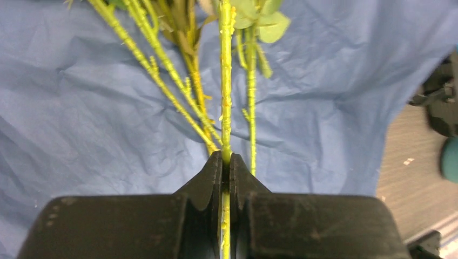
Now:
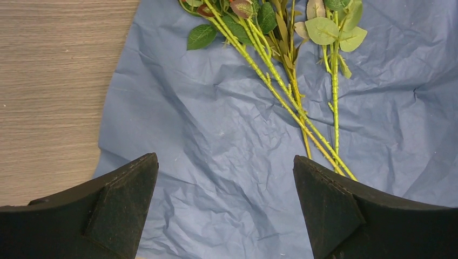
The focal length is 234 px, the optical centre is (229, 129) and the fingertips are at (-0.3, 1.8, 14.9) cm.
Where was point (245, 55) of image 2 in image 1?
[112, 23]
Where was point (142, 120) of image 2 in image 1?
out of view
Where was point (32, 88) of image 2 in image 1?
out of view
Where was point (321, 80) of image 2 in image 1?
[233, 77]
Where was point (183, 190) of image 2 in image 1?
out of view
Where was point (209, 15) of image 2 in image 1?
out of view
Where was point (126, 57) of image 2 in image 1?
out of view
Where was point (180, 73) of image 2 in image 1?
out of view
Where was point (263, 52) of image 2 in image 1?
[144, 21]
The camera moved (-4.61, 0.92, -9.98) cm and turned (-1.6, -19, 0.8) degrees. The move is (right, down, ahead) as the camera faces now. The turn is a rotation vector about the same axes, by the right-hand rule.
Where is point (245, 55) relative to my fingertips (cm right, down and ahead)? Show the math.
In image 1: (112, 23)
Lens distortion: small
Without the rotation = (112, 23) rotated by (1.6, 19, -0.8) degrees = (196, 27)
Disparity in x = 196 − 245 = -49 px
Pixels from centre = 196 − 229 = -33 px
Depth = (focal length × move right − pixels from centre × move ahead) ÷ disparity = (234 × (-4.61) − (-33) × (-9.98)) ÷ (-49) = (-1078.74 − 329.34) ÷ (-49) = -1408.08 ÷ (-49) = 28.7 cm
Right of the camera = (x − centre x) × depth ÷ focal length = (245 − 229) × 28.7 ÷ 234 = 2.0 cm
Down from the camera = (y − centre y) × depth ÷ focal length = (55 − 129) × 28.7 ÷ 234 = -9.1 cm
From the fingertips = (right, down, depth) − fingertips = (2.0, -9.1, 28.7) − (-0.3, 1.8, 14.9) = (2.3, -10.9, 13.8) cm
If I closed now, would that point be between the fingertips? no
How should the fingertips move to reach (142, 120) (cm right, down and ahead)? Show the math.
In image 1: out of view, so can't triangulate
Depth by eye ≈ 27.5 cm
Right of the camera = (x − centre x) × depth ÷ focal length = (142 − 229) × 27.5 ÷ 234 = -10.2 cm
Down from the camera = (y − centre y) × depth ÷ focal length = (120 − 129) × 27.5 ÷ 234 = -1.1 cm
From the fingertips = (right, down, depth) − fingertips = (-10.2, -1.1, 27.5) − (-0.3, 1.8, 14.9) = (-9.9, -2.9, 12.6) cm
If I closed now, would that point be between the fingertips? no
